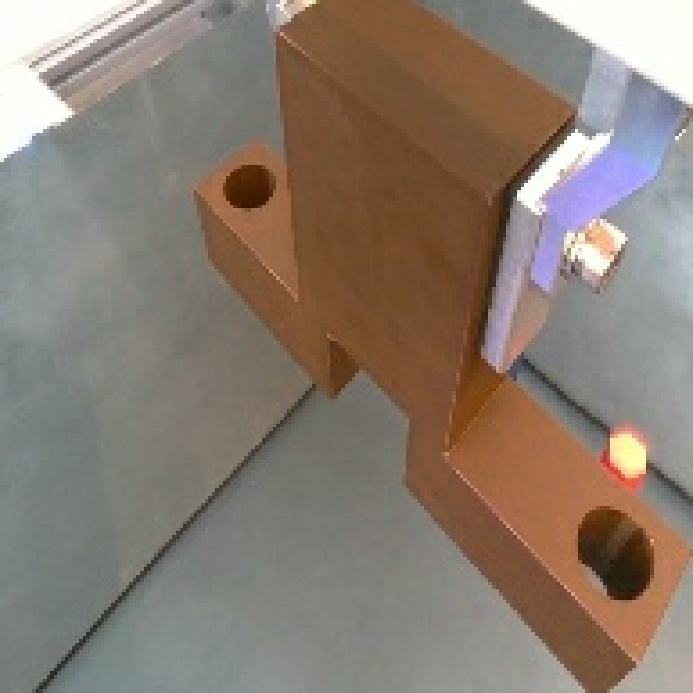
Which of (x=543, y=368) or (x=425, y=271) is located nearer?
(x=425, y=271)

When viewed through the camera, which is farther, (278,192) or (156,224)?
(156,224)

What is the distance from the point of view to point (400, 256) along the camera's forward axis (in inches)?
5.52

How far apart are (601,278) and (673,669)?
1.050 feet

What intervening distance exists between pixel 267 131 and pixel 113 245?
0.423 ft

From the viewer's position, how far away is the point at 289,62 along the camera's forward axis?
0.139m

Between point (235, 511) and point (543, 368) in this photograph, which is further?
point (543, 368)

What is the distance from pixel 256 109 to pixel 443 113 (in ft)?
1.070

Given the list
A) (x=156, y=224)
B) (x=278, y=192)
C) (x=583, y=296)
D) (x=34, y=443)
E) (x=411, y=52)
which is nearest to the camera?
(x=411, y=52)

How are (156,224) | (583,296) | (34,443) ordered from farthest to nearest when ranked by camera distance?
(583,296), (156,224), (34,443)

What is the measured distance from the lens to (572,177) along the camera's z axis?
0.351ft

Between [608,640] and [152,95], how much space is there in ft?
1.193

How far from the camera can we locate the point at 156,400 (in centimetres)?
38.6

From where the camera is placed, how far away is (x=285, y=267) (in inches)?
8.18

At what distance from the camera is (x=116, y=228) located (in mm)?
375

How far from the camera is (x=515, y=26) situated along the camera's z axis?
46.9 cm

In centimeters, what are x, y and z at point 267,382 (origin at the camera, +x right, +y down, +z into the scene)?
(-5.9, 2.0, 42.8)

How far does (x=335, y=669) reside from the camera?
0.353 m

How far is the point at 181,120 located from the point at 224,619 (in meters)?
0.255

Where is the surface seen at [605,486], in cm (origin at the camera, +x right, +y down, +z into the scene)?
(7.8, 3.2, 16.5)

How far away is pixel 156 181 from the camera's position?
387mm

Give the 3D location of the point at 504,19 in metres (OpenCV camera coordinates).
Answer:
(0.136, -0.211, 0.476)

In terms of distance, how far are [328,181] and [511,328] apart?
0.056 m
